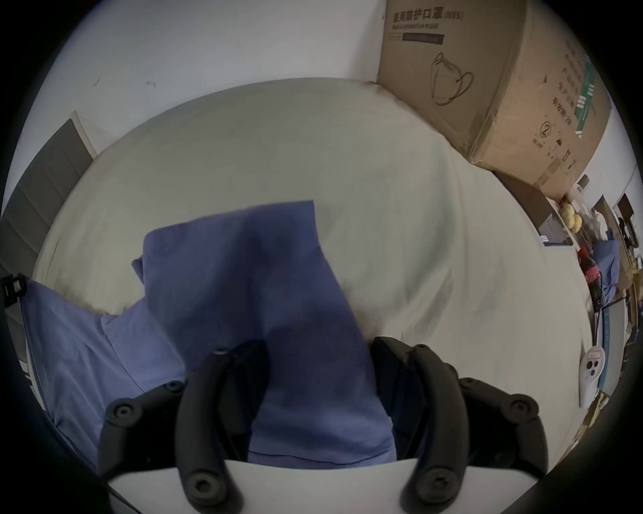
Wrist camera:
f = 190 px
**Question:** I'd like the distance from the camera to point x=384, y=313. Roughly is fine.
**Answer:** approx. 11 cm

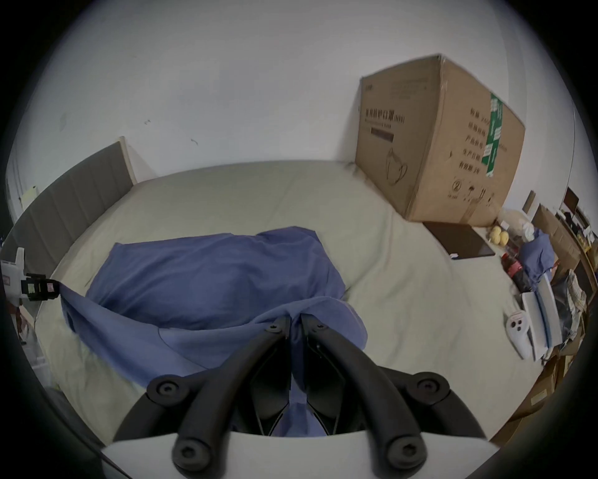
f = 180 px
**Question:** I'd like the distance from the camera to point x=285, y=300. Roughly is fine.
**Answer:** approx. 27 cm

